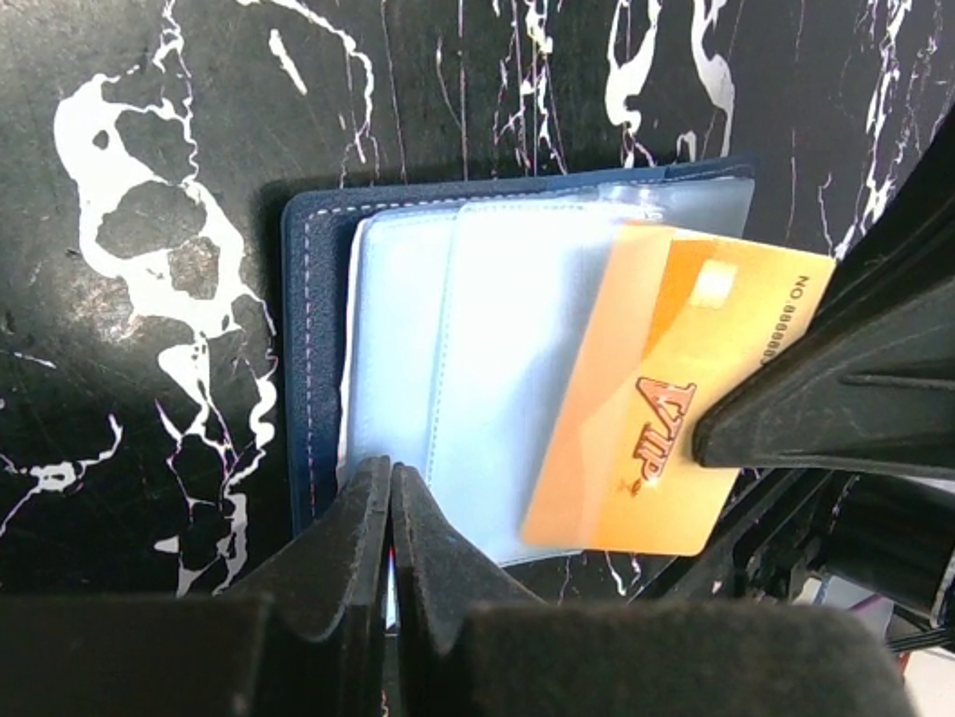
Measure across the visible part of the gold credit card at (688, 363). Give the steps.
True span ≈ 8.3 cm
Edge pixels: (628, 550), (729, 239)
Span in the image = √((729 − 628)² + (550 − 239)²) = 327 px
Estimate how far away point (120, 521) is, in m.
0.12
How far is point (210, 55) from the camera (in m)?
0.11
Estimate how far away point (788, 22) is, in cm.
22.1
